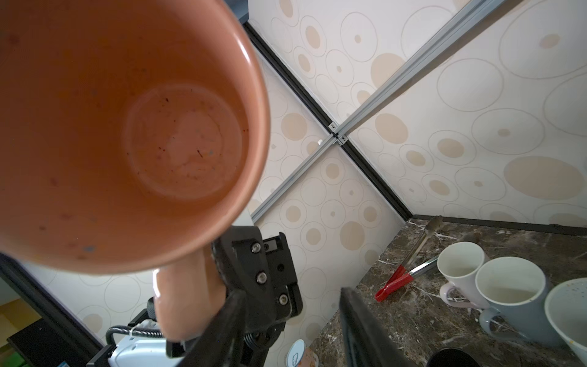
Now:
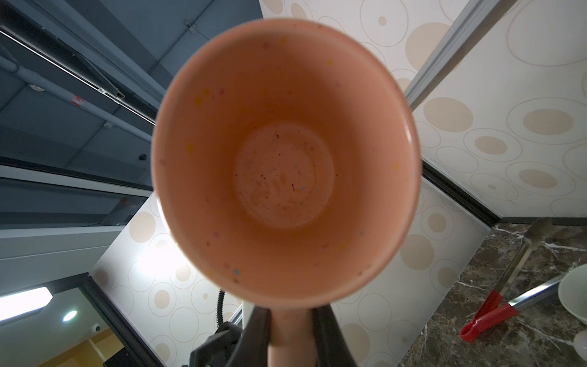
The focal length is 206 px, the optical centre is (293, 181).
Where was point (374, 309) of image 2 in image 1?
[313, 280]
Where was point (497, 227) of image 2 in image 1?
[410, 221]
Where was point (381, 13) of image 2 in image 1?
[358, 33]
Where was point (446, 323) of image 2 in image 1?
[366, 290]
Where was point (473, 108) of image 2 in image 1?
[409, 128]
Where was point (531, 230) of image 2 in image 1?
[429, 223]
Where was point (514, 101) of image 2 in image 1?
[435, 128]
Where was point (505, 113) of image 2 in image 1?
[428, 136]
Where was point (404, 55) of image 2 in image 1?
[368, 73]
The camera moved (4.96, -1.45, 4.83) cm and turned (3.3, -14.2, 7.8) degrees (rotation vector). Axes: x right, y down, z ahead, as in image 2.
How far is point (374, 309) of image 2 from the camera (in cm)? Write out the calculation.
Same point in image 1: (313, 280)
Lens distortion: small, but non-square pixels can throw off triangulation
Estimated depth ≈ 64.9 cm
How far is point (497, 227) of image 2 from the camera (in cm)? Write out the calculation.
Same point in image 1: (410, 221)
Lens distortion: small
Corrected for the turn = (410, 221) rotated by (-3.3, 14.2, -7.8) degrees = (499, 219)
Disparity in y = 219 - 227 = -8 px, too small to triangulate
Estimated depth ≈ 58.0 cm
